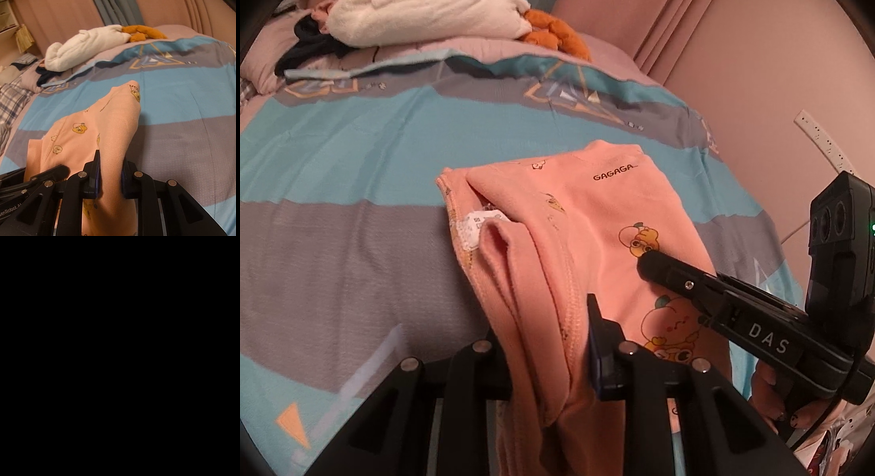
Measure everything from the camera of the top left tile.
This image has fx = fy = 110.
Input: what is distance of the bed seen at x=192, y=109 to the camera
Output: 8.4in
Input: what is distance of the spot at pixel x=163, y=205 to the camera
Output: 2.2in
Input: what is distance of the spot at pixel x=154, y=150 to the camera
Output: 7.2in
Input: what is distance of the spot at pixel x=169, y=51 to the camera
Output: 16.7in
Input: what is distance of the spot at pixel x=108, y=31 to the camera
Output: 20.4in
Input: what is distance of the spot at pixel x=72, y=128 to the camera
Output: 6.7in
